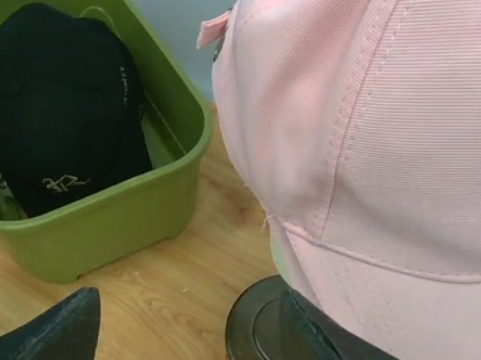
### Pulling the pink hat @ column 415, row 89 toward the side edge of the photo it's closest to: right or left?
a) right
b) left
a

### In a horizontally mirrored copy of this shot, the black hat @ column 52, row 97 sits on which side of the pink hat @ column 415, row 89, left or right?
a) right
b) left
a

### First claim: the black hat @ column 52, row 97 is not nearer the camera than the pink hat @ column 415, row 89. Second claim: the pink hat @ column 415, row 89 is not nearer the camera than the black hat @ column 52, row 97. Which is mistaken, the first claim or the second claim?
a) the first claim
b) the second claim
b

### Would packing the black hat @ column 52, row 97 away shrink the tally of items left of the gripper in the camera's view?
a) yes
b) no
a

